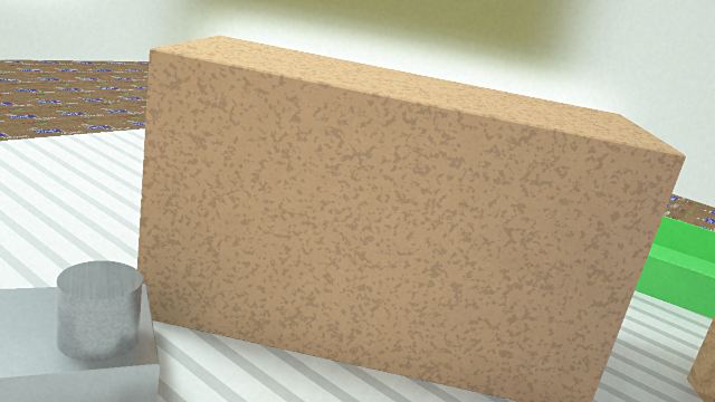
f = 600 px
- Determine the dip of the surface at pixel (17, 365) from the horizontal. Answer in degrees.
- ~0°
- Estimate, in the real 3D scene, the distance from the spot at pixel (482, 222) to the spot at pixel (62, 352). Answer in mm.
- ~176 millimetres
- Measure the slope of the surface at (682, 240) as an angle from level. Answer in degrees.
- ~90°
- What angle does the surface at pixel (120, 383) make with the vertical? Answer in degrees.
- ~0°
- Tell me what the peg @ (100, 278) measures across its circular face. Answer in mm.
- ~30 millimetres
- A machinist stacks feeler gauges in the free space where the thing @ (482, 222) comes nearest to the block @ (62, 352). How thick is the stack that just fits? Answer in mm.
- ~5 millimetres
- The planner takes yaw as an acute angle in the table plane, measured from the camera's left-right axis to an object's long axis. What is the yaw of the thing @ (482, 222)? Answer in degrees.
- ~7°
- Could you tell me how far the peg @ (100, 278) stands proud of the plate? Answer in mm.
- ~27 millimetres
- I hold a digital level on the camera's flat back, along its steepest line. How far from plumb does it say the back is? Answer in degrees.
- ~20°
